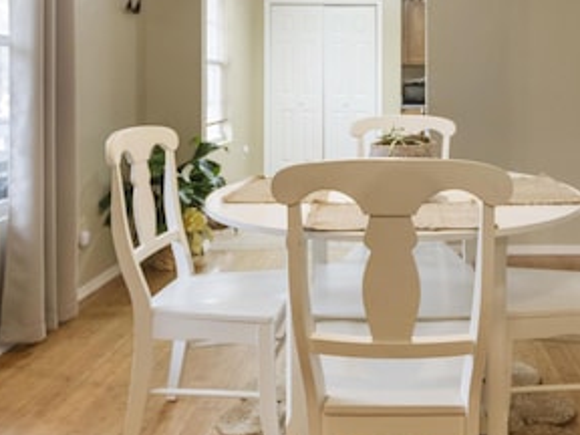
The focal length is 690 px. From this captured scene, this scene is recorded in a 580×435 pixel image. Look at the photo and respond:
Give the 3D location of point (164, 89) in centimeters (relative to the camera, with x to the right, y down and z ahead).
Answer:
(-78, -82, 455)

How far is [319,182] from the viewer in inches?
49.9

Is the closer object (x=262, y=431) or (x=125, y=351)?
(x=262, y=431)

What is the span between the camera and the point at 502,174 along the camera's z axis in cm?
120

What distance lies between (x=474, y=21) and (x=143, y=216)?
2.80 metres

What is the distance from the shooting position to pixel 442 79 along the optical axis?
14.0 ft

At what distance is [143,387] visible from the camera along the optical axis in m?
2.16

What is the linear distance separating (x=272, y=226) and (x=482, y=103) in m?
2.89

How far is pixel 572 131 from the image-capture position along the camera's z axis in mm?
4179

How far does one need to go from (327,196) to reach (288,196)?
786 mm

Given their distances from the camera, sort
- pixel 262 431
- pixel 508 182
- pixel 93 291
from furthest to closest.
1. pixel 93 291
2. pixel 262 431
3. pixel 508 182

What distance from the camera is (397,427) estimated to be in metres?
1.46

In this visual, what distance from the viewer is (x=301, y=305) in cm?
142

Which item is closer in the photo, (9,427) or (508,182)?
(508,182)

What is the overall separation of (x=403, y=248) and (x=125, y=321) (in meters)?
2.39

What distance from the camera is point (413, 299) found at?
1.36m

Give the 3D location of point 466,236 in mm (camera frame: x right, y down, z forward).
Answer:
(423, 48, 1626)

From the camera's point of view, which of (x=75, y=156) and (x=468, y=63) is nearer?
(x=75, y=156)

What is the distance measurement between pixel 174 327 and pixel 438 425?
0.90 metres

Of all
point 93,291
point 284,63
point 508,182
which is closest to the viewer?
point 508,182

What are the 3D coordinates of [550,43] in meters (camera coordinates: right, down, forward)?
(1.66, -1.10, 4.11)

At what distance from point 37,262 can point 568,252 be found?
306cm

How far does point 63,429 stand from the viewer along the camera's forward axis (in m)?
2.43
